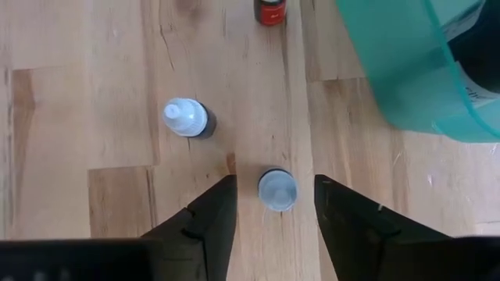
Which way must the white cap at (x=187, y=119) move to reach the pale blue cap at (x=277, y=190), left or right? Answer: right
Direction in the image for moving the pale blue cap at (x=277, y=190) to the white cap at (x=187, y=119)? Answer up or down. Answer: up
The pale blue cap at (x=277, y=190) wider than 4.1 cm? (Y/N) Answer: N
